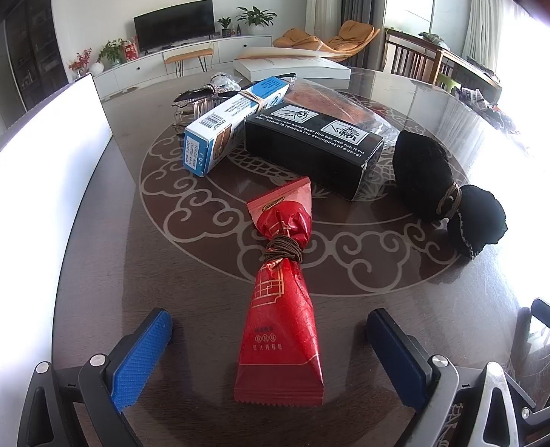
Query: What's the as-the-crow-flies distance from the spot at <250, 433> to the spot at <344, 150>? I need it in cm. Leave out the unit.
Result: 17.4
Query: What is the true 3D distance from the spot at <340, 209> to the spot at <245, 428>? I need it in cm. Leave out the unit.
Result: 14.7
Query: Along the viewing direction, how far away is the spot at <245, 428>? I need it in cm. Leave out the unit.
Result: 7.6
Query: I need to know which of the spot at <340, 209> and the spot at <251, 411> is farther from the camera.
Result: spot at <340, 209>
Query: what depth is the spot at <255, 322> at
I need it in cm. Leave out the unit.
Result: 9.0
